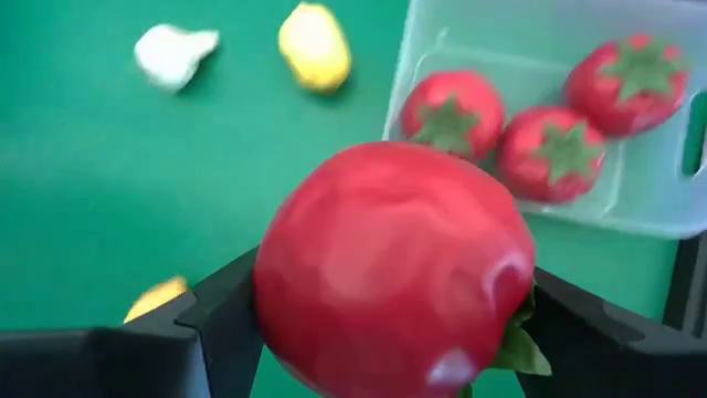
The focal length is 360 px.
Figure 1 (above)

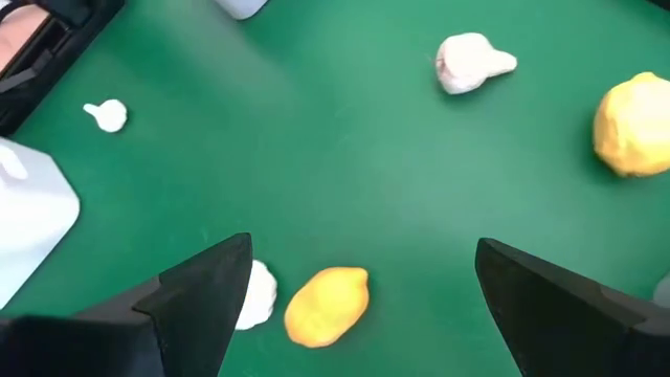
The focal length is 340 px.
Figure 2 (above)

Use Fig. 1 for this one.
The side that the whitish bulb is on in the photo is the left.
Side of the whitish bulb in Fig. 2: right.
